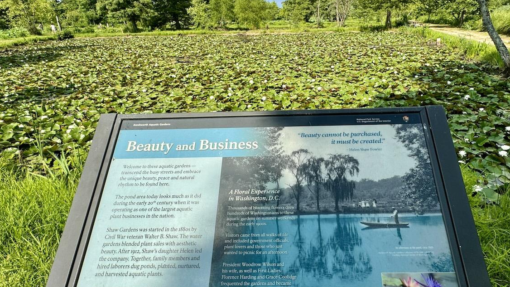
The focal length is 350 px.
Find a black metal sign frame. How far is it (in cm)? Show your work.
Location: (452, 215)
Edge pixels: (51, 269), (483, 259)
Apparent span = sqrt((483 - 51)**2 + (269 - 259)**2) = 432 px
Real span ~ 107.0 cm
Distance = focal length * real span / apparent span = 350 * 107.0 / 432 = 86.7 cm
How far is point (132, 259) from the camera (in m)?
0.895
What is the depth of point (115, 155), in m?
0.975
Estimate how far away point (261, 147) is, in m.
0.975
